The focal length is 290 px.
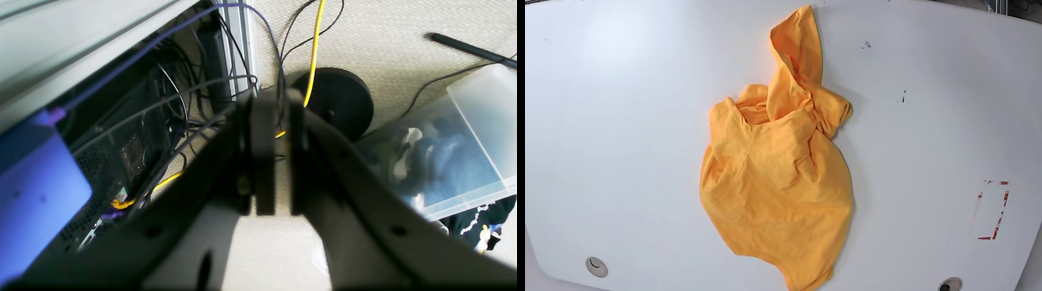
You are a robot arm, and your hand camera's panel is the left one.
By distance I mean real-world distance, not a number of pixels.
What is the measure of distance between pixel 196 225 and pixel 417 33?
656 millimetres

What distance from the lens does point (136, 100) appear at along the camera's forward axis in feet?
1.873

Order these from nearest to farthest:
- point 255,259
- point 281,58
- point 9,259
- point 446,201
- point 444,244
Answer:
point 444,244, point 9,259, point 446,201, point 281,58, point 255,259

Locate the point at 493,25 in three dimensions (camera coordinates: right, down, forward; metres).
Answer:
(0.464, -0.236, 0.533)

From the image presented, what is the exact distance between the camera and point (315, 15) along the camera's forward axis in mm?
584

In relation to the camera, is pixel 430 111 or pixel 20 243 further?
pixel 430 111

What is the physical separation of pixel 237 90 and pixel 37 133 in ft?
1.790

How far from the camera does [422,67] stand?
2.012ft

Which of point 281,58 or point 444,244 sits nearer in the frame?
point 444,244

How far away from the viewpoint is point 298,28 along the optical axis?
0.608m

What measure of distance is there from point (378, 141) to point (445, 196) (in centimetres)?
23.9

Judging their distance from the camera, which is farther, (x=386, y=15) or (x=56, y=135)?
(x=386, y=15)

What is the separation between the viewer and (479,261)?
0.165 feet

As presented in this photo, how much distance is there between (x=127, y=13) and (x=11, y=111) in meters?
0.109

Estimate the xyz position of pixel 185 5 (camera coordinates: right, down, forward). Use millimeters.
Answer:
(-74, -143, 296)

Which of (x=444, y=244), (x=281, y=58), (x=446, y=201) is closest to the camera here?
(x=444, y=244)

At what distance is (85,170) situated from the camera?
46.5 cm

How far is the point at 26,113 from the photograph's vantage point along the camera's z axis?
14.7 cm

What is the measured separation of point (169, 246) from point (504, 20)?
73.1 cm

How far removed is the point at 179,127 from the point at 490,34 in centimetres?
72.0

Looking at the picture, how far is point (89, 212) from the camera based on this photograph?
1.591ft

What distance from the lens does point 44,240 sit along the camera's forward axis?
136 millimetres

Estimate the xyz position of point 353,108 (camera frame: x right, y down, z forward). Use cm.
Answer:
(22.6, -8.7, 67.6)
